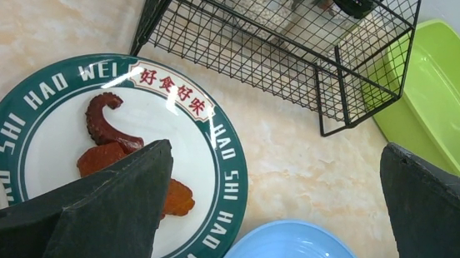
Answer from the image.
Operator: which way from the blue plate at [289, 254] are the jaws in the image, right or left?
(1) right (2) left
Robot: (2)
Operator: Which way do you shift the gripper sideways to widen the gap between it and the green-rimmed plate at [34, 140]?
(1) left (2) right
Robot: (2)
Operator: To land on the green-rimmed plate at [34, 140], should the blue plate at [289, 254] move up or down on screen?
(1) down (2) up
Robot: (2)
